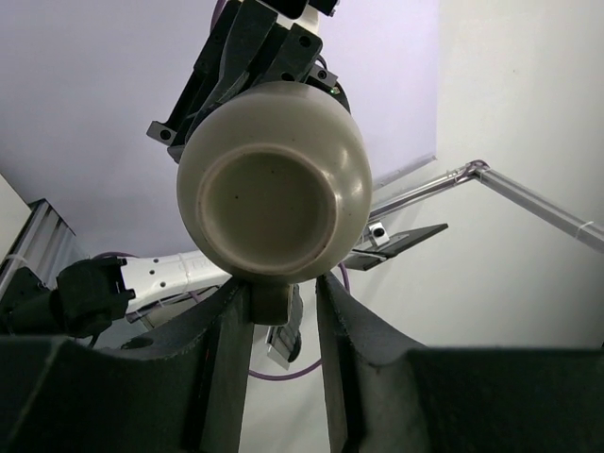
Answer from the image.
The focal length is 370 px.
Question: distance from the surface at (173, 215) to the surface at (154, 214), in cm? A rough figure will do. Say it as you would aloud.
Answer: four centimetres

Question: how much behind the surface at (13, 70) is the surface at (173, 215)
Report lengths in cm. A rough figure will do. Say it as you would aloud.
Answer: twenty-two centimetres

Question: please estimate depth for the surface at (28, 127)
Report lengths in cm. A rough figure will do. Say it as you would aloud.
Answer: sixty centimetres

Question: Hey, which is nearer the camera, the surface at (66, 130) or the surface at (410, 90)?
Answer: the surface at (66, 130)

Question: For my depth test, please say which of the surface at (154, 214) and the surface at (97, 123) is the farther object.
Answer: the surface at (154, 214)

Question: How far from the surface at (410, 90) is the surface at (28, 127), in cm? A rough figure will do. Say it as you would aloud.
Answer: seventy-five centimetres

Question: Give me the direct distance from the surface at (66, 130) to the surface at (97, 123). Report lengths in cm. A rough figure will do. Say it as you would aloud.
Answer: five centimetres

